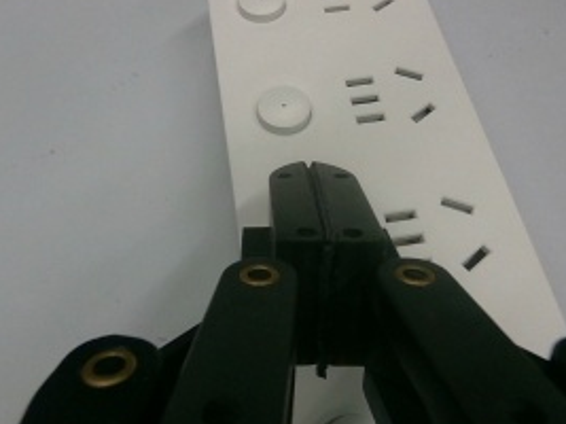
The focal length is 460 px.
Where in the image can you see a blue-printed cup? No blue-printed cup visible
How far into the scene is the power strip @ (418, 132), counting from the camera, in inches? 4.9 in
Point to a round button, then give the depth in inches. (283, 109), 5.0 in
